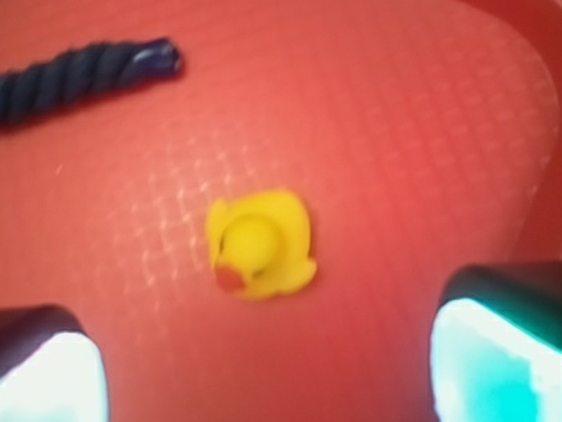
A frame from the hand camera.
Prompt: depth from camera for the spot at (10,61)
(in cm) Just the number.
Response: 16.5

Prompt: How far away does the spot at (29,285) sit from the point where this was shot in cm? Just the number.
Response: 15.2

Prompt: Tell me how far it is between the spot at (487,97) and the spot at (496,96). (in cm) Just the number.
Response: 0.3

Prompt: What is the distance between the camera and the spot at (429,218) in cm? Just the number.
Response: 14.7

